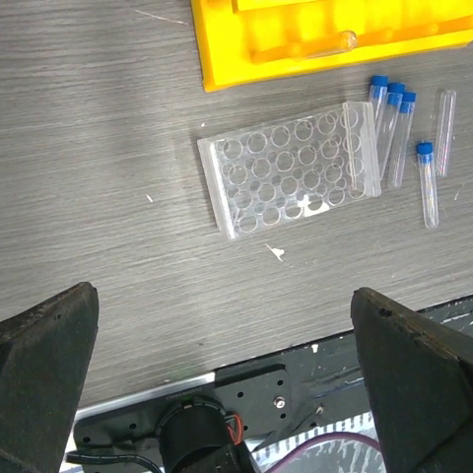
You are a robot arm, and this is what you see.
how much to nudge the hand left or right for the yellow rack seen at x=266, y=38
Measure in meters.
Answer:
right 0.029 meters
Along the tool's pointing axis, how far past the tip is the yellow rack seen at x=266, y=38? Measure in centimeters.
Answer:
22.5 centimeters
